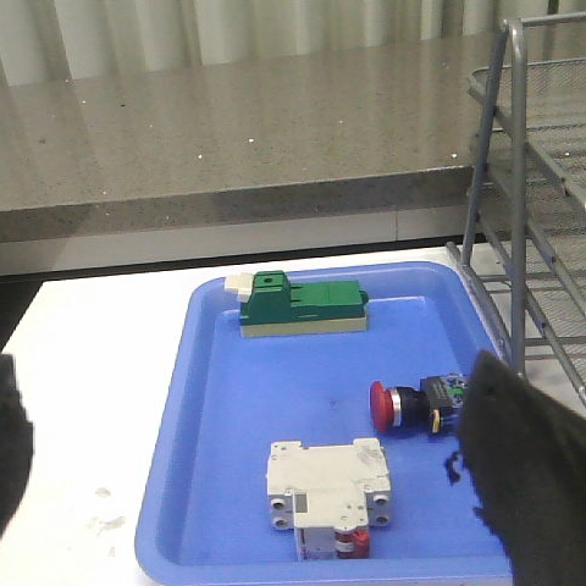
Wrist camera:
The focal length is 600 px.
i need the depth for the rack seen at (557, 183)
36.7 centimeters
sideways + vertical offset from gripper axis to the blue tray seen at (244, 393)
0.1 centimeters left and 20.0 centimeters down
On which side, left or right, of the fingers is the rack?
right
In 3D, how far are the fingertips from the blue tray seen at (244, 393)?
38.9 centimeters
